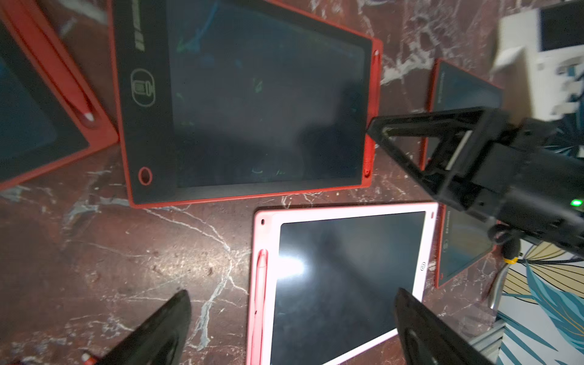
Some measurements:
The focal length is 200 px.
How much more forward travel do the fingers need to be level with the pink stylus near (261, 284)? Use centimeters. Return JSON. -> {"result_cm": 6.4}
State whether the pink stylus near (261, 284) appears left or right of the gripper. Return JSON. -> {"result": "left"}
